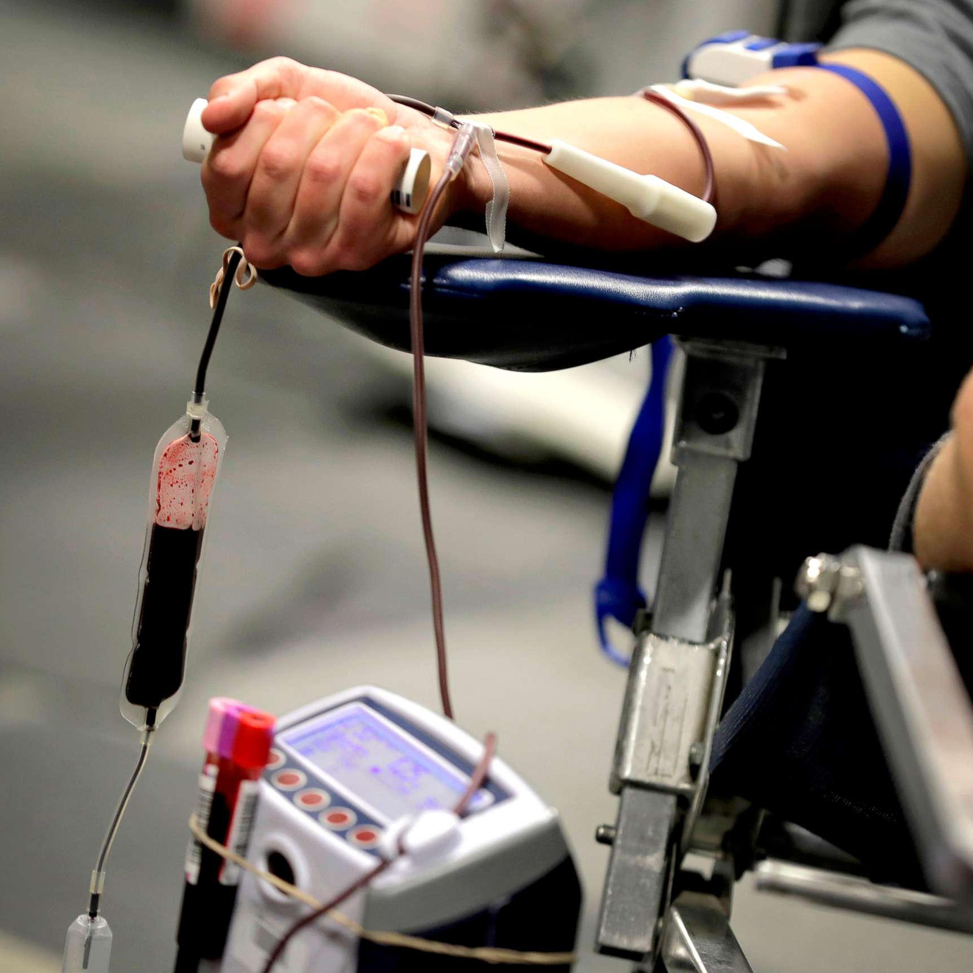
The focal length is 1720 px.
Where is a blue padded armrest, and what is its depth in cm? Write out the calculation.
Position in the image: (597, 307)
Endpoints: (264, 277), (924, 318)
Apparent span = sqrt((924 - 264)**2 + (318 - 277)**2) = 661 px
Real span ~ 27.5 cm
Depth = focal length * real span / apparent span = 1720 * 27.5 / 661 = 71.6 cm
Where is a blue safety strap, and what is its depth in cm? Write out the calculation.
Position in the image: (632, 508)
Endpoints: (606, 654), (661, 339)
Apparent span = sqrt((661 - 606)**2 + (654 - 339)**2) = 320 px
Real span ~ 18.6 cm
Depth = focal length * real span / apparent span = 1720 * 18.6 / 320 = 100.0 cm
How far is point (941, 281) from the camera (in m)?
1.080
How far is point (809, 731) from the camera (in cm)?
72.6
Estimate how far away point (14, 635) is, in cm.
137.4
